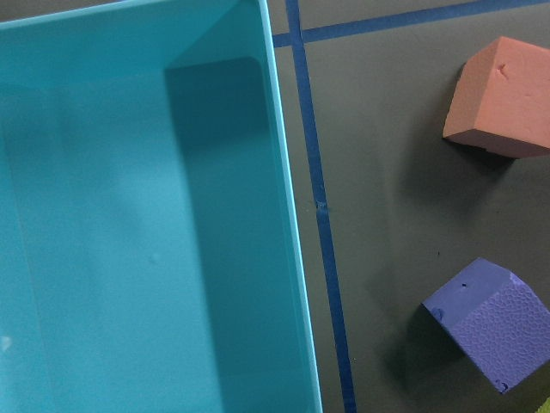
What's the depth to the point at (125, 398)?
around 13.8in

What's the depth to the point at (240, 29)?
around 10.7in

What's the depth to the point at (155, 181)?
around 13.1in

